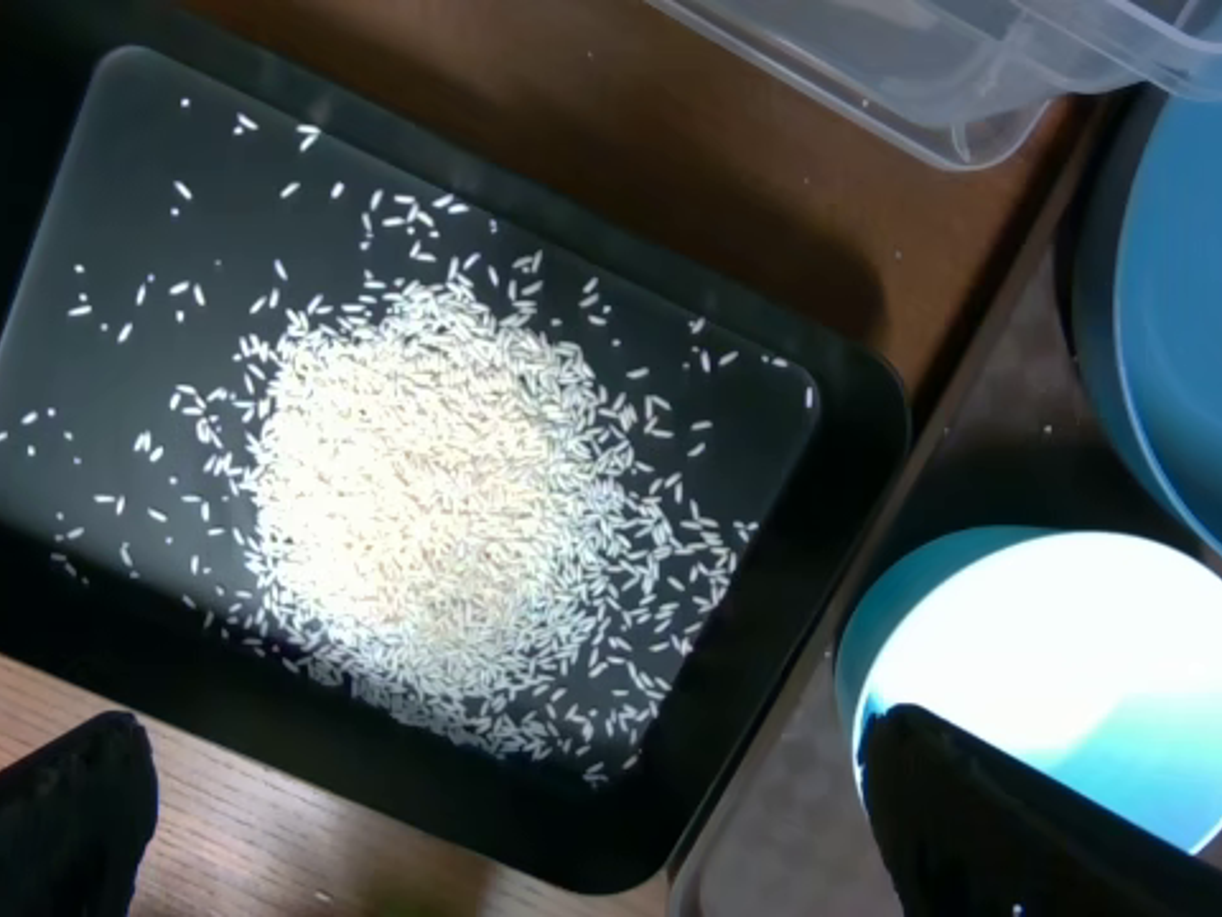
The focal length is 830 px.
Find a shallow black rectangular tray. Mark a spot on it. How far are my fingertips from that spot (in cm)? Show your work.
Where the fingertips would meet: pixel (495, 753), depth ≈ 9.5 cm
Shallow black rectangular tray: pixel (589, 839), depth ≈ 27.8 cm
Ahead = object depth - fingertip depth = 27.8 - 9.5 = 18.3 cm
Right of the fingertips ≈ 3.0 cm
Down from the fingertips ≈ 9.4 cm
Straight-line distance = sqrt(ahead^2 + right^2 + down^2) = sqrt(18.3^2 + 3.0^2 + 9.4^2) = 20.8 cm
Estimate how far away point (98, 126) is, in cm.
24.6
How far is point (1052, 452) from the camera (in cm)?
26.6
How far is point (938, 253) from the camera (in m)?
0.256
